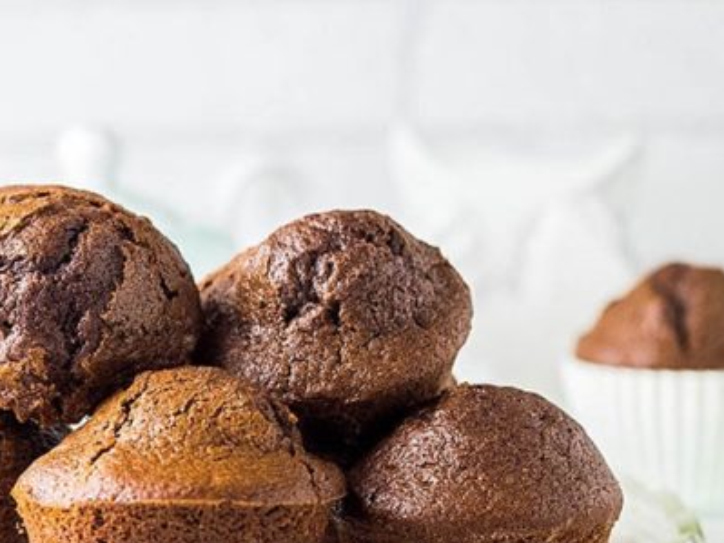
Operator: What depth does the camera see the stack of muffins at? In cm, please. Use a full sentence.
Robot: From where the picture was taken, the stack of muffins is about 56.8 centimetres away.
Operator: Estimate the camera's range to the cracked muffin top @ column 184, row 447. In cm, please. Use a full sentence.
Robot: The distance from the camera to the cracked muffin top @ column 184, row 447 is 56.4 centimetres.
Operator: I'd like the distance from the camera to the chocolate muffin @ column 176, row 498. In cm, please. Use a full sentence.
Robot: Seen from the camera, the chocolate muffin @ column 176, row 498 lies at a depth of 55.2 centimetres.
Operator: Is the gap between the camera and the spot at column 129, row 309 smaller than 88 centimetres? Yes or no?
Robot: yes
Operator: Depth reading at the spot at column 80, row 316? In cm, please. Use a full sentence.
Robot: The spot at column 80, row 316 appears at a camera distance of 58.5 centimetres.
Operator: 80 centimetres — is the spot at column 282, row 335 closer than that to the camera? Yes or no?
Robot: yes
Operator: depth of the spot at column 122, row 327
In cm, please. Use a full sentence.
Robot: From the viewpoint of this photo, the spot at column 122, row 327 is 58.8 centimetres away.
